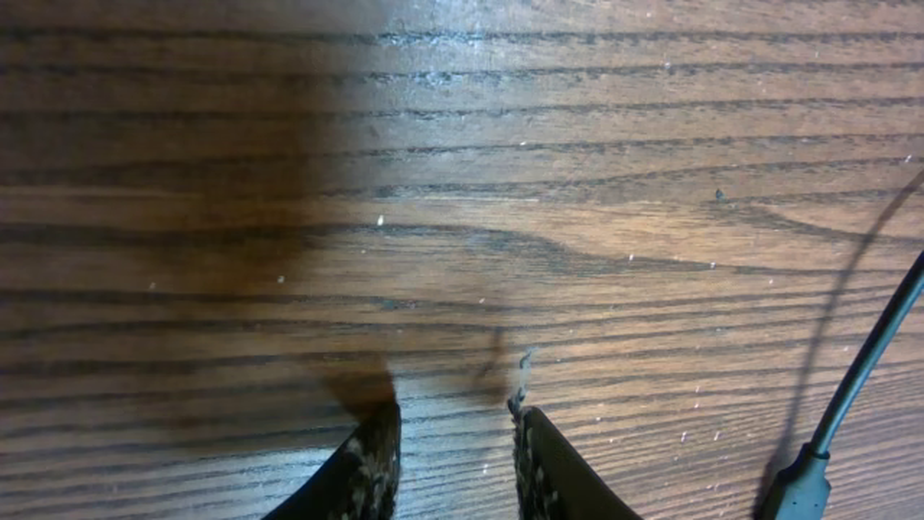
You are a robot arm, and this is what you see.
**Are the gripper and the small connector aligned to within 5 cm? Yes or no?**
No

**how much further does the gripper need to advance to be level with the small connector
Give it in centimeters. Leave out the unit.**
2.9

